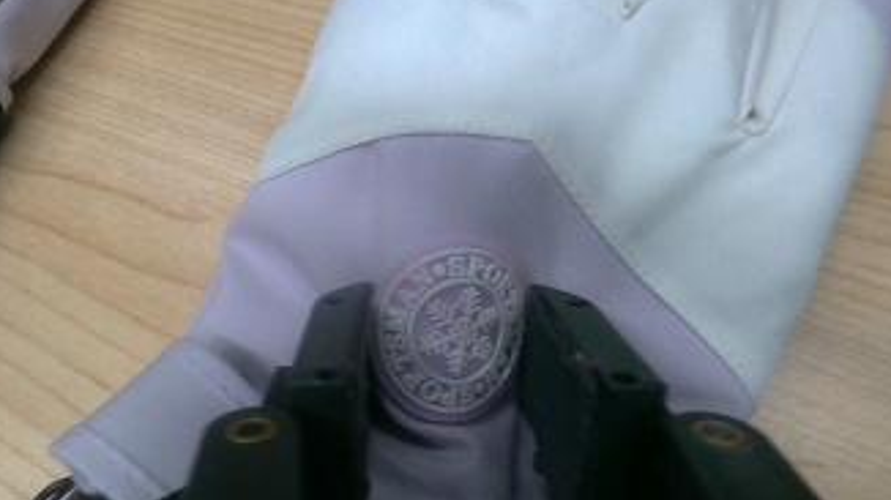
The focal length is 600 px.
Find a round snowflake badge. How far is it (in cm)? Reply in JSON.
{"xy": [452, 299], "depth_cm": 9.2}
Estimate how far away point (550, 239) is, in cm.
9.1
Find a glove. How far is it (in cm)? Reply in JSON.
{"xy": [586, 140], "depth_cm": 9.1}
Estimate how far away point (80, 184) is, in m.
0.15
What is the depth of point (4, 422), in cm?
12.8
